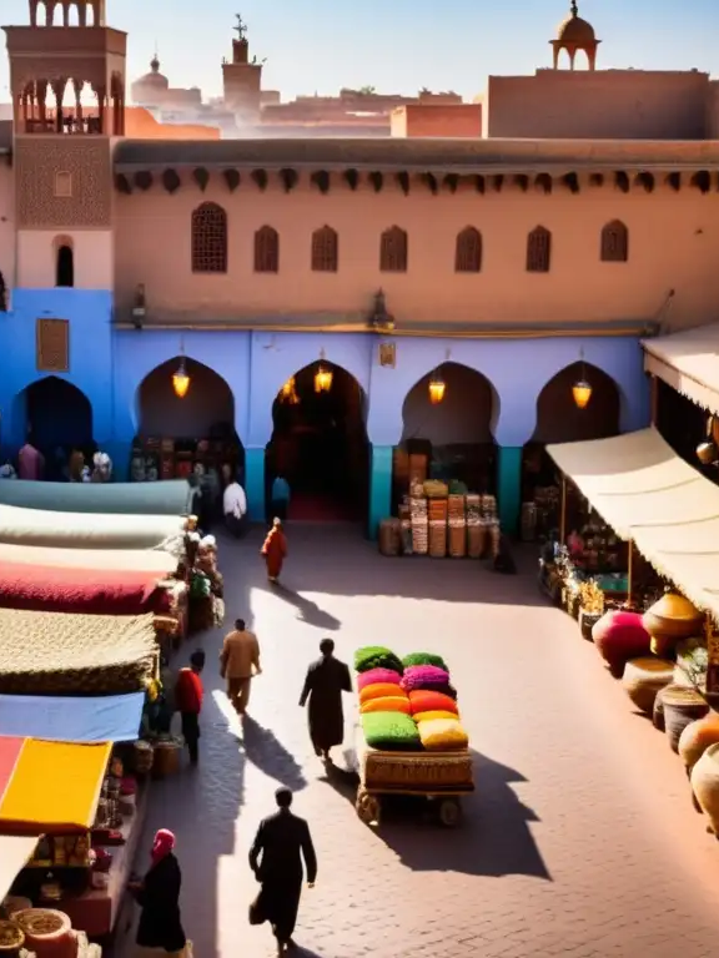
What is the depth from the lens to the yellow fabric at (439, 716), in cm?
1375.0
